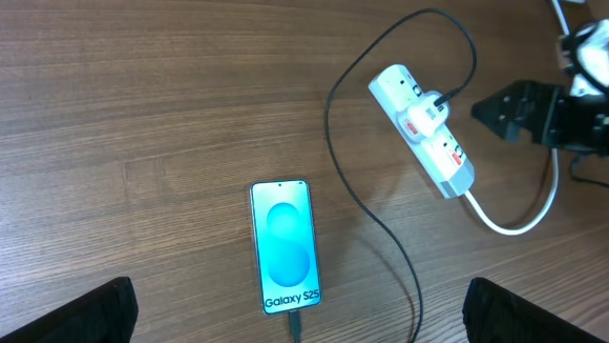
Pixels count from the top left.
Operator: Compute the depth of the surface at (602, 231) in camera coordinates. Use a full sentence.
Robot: From the viewpoint of this photo, the surface at (602, 231) is 621 mm away.
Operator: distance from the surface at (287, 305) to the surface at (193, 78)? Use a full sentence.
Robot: The segment joining the surface at (287, 305) and the surface at (193, 78) has a length of 280 mm.
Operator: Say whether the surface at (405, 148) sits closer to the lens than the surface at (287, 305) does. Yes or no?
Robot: No
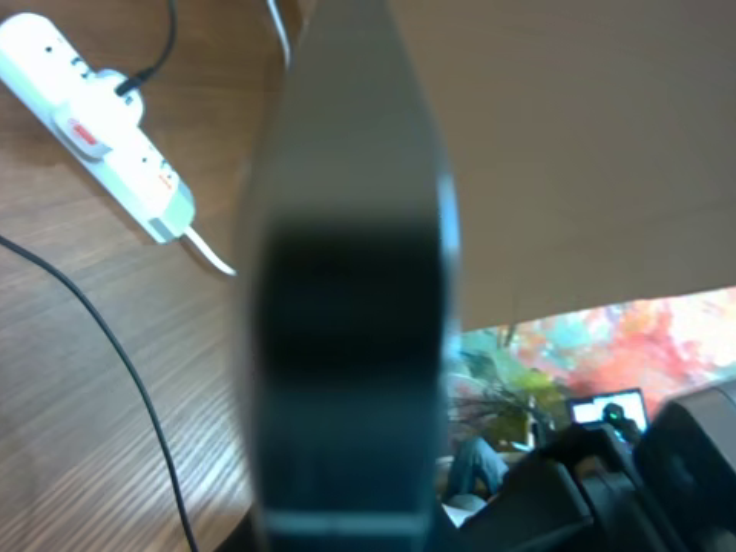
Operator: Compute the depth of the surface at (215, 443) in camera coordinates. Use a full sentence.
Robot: From the viewpoint of this photo, the surface at (215, 443) is 481 mm away.
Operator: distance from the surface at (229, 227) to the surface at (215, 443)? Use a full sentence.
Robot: The segment joining the surface at (229, 227) and the surface at (215, 443) has a length of 238 mm.
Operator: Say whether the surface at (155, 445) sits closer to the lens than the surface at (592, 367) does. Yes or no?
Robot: Yes
